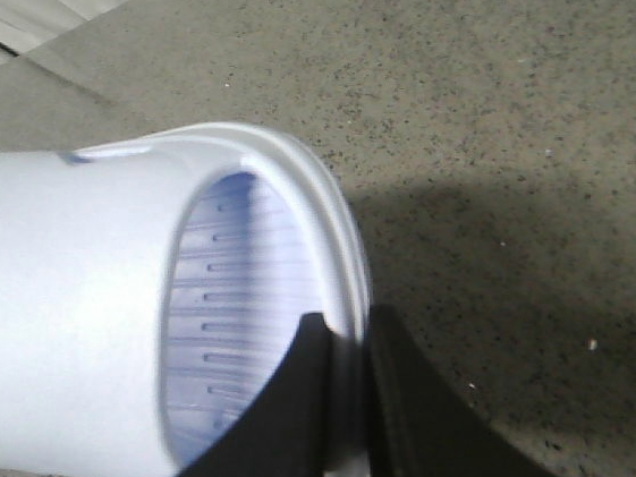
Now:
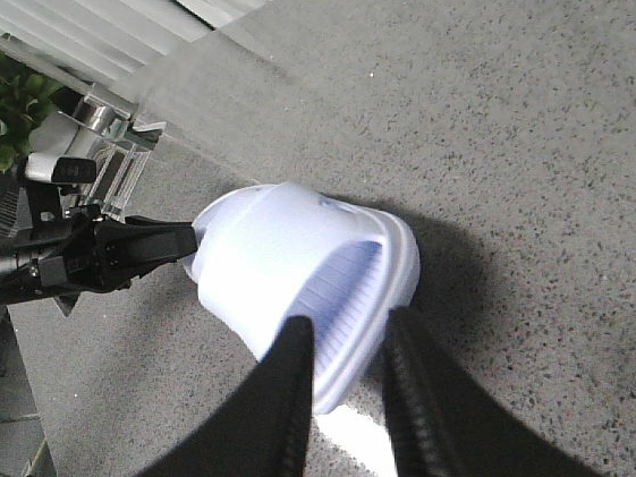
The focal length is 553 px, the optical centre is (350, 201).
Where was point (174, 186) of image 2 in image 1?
out of view
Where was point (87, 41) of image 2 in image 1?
out of view
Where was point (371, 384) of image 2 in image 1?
hidden
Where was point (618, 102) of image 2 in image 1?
[482, 86]
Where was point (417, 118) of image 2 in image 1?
[287, 122]
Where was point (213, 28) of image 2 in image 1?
[15, 54]
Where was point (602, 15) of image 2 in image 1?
[453, 13]
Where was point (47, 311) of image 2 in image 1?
out of view
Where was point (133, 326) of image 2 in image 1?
out of view
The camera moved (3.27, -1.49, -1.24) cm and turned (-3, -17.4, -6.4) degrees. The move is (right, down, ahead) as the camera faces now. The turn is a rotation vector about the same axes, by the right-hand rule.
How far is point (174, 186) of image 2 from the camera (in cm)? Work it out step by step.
In image 1: out of view, so can't triangulate
Depth: about 75.7 cm
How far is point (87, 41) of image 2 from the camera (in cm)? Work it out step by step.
In image 1: out of view, so can't triangulate
Depth: about 133.3 cm
